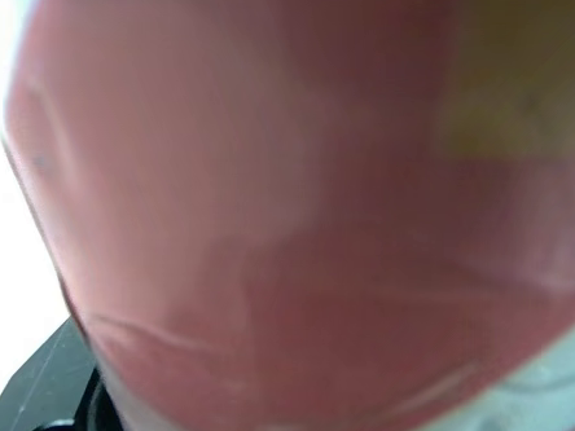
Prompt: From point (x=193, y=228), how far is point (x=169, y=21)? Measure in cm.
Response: 2.2

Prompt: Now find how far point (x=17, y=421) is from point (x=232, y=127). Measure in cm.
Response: 4.5

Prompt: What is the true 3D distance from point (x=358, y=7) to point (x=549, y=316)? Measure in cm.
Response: 4.2

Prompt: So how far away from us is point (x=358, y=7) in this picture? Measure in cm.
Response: 4.4

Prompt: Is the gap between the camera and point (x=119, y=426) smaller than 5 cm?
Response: no

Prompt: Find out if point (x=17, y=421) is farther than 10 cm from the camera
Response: no

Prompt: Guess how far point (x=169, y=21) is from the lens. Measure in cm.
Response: 4.8

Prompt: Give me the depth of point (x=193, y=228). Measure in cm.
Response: 5.7

